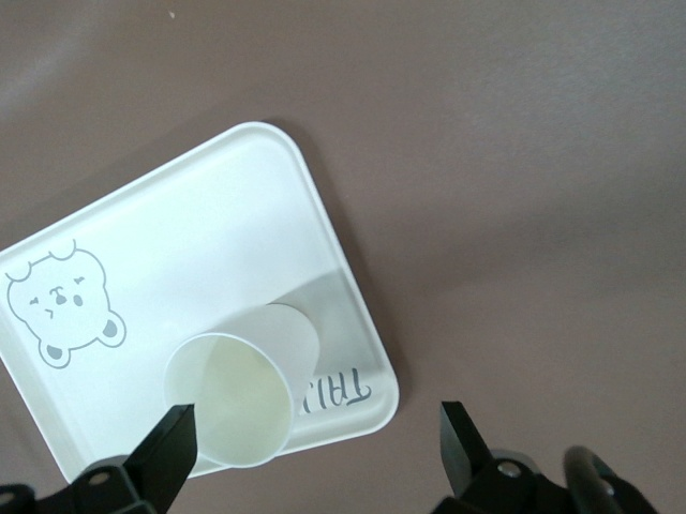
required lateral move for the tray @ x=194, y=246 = left
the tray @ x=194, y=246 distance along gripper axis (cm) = 13.6
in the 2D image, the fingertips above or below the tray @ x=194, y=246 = below
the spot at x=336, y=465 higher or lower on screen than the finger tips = lower
